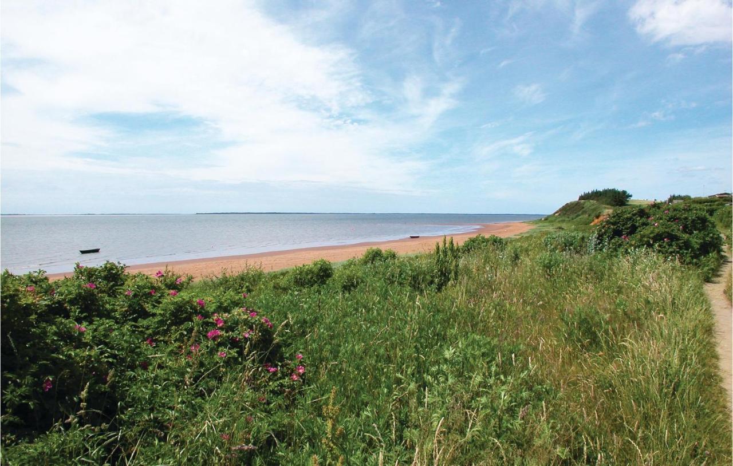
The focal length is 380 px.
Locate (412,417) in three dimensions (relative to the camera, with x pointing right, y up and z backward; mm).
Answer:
(363, -1455, -2982)

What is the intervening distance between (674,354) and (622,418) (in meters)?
1.13

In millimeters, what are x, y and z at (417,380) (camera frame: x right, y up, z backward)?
(493, -1423, -3639)

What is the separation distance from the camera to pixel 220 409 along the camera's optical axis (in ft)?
9.61

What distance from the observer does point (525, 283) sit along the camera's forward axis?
750 centimetres

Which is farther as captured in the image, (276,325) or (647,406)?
(276,325)

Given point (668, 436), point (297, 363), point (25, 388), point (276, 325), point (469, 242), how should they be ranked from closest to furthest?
point (25, 388) < point (668, 436) < point (297, 363) < point (276, 325) < point (469, 242)

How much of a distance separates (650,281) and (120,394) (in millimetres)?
7753

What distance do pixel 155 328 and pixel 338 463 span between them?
114 inches

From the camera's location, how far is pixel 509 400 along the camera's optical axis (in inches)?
124

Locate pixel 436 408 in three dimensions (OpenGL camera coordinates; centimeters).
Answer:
(56, -139, -300)

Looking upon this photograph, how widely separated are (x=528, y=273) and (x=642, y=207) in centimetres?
838

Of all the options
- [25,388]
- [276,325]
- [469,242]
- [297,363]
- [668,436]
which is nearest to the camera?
[25,388]

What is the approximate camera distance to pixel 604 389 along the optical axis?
3688mm

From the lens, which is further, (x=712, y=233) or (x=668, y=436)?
(x=712, y=233)

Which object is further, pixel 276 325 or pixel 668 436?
pixel 276 325

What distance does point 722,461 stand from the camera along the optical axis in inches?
113

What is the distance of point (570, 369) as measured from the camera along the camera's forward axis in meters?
4.16

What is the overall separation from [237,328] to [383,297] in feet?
10.0

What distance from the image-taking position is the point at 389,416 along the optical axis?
3.13m

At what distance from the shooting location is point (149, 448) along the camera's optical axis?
2.58 m

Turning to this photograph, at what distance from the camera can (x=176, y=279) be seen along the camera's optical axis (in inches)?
234

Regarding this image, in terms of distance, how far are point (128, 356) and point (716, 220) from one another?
2791cm
